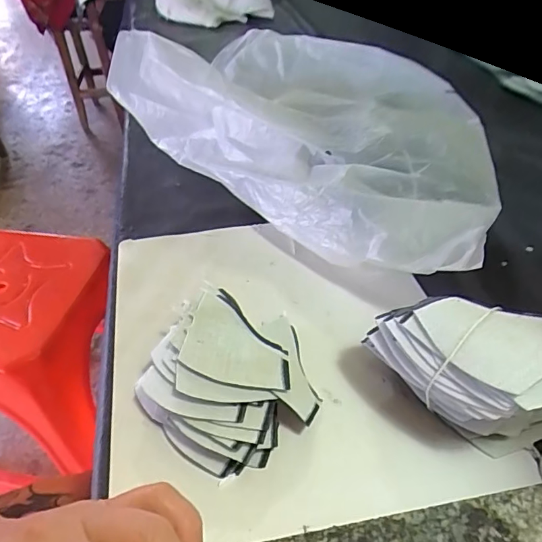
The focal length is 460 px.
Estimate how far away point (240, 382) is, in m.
0.292
